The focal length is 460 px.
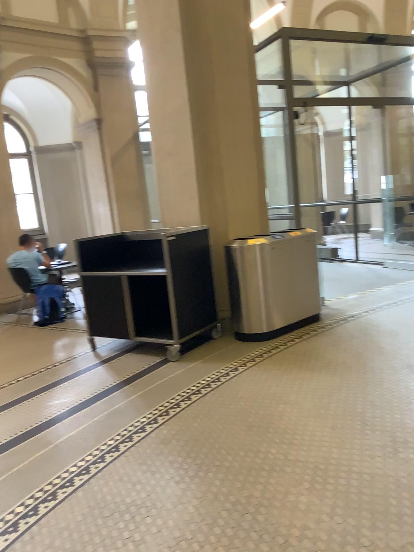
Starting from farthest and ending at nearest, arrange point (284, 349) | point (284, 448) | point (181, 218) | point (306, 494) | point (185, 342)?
point (181, 218) > point (185, 342) > point (284, 349) > point (284, 448) > point (306, 494)

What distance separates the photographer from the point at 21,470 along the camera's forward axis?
2627mm

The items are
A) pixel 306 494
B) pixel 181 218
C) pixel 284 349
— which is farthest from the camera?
pixel 181 218

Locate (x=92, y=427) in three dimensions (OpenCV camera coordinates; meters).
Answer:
(-0.77, 1.02, 3.09)

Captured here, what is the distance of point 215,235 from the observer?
4957 mm

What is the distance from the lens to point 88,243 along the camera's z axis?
479 cm

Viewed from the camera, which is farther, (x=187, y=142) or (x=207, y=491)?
(x=187, y=142)

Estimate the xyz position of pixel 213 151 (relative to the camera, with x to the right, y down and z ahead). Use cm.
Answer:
(6, -130, 484)

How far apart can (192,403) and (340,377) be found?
1.14m

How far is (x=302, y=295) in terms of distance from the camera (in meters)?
4.77

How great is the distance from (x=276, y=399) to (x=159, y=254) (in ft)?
5.91

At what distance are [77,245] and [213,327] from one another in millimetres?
1666

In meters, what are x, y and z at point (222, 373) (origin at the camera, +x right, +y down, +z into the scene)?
(0.12, 0.82, 3.82)

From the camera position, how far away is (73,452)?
2770 millimetres

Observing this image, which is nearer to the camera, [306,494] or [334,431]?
[306,494]

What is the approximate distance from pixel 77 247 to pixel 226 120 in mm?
2080

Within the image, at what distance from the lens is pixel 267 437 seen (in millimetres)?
2711

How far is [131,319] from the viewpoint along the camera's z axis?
16.2 feet

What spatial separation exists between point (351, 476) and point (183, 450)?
941 millimetres

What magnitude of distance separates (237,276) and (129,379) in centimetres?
143

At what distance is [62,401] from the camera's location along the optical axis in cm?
356

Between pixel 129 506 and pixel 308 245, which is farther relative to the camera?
pixel 308 245

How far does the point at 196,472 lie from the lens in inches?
96.3
